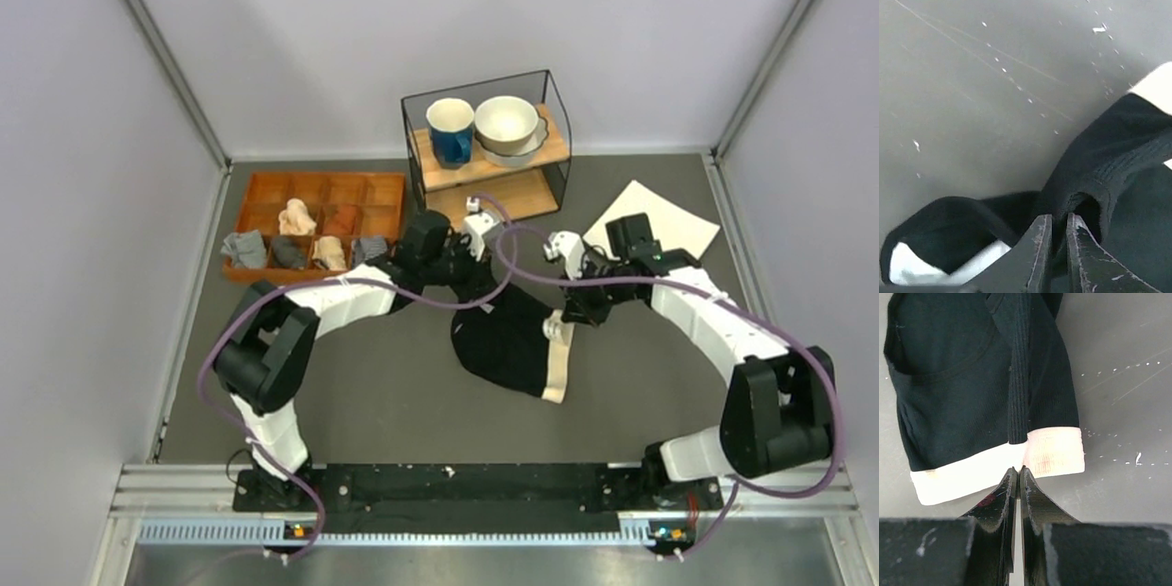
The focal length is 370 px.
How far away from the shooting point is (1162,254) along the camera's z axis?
244 mm

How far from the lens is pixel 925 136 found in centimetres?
24.0

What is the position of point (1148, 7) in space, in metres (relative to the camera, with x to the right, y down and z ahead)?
(0.102, -0.114, 0.305)

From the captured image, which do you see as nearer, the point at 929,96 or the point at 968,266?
the point at 968,266

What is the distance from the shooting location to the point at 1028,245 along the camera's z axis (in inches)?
4.20

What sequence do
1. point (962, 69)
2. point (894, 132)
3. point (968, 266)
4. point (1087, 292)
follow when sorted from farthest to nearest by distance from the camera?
point (962, 69), point (894, 132), point (968, 266), point (1087, 292)

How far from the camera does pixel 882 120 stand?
0.781 feet

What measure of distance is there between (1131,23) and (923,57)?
0.534 ft

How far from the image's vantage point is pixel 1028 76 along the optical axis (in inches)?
10.47

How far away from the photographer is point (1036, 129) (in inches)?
10.10

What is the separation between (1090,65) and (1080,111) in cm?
3.8

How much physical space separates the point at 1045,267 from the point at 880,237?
15.1cm

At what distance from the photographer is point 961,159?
24.1 centimetres

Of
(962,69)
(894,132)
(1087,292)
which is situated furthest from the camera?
(962,69)

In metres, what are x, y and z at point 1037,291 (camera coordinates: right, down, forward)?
(0.003, 0.032, 0.079)

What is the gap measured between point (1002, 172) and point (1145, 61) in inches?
5.76

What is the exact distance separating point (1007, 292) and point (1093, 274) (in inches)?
0.88

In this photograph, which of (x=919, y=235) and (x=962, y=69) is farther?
(x=962, y=69)

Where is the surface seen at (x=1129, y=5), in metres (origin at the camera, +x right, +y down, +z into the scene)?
(0.085, -0.114, 0.301)

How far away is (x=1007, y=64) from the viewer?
0.870 feet

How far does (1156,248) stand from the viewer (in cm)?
24.4

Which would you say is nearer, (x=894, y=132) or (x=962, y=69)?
(x=894, y=132)

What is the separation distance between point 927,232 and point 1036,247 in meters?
0.128
